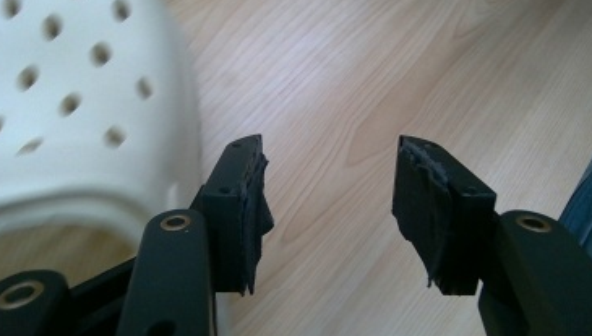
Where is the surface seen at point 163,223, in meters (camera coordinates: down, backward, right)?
(0.011, -0.074, -0.028)

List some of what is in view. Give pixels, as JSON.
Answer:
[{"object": "cream clog", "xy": [65, 103]}]

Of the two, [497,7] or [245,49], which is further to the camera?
[497,7]

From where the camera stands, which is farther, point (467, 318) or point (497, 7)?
point (497, 7)

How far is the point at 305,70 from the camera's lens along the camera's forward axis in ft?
0.718

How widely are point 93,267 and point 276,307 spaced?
9.3 centimetres

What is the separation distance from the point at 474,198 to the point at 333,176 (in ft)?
0.447

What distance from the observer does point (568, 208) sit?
0.235m

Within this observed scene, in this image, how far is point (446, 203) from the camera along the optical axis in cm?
7.5

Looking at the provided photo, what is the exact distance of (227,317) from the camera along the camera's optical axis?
17.9cm

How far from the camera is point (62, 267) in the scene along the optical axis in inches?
6.67

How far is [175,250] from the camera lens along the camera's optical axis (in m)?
0.065

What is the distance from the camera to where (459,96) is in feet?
0.777

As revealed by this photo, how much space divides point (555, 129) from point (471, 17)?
3.94 inches

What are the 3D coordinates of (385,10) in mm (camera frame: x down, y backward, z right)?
(-109, -241, 62)

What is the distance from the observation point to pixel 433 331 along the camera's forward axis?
0.198 metres

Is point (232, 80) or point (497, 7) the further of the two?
point (497, 7)
